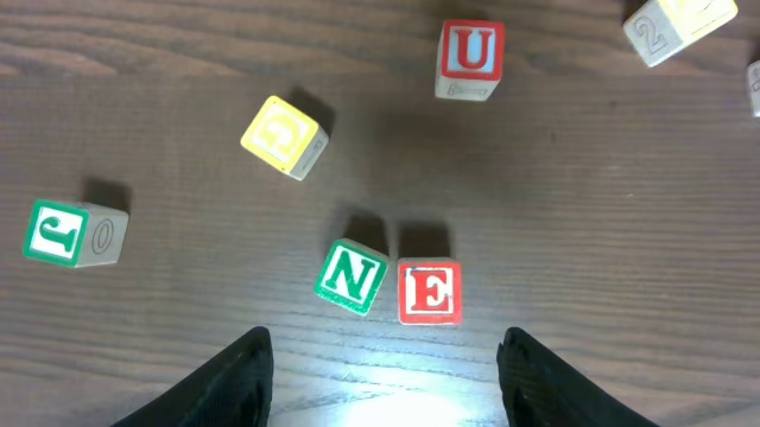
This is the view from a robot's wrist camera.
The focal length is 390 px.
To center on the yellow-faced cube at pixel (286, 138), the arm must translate left.
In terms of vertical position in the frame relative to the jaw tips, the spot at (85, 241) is further up.
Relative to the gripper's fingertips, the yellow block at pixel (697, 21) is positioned 15.3 centimetres to the right, 7.4 centimetres up and 13.7 centimetres forward.
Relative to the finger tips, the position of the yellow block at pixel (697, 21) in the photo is higher.
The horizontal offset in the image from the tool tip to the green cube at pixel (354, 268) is 1.3 centimetres to the left.
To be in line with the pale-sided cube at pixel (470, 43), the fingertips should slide 4.4 centimetres to the right.
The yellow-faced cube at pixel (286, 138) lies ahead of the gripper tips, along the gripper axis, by 11.8 centimetres.
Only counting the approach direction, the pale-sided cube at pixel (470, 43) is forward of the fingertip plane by 13.7 centimetres.
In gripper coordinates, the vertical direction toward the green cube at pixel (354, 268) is down.
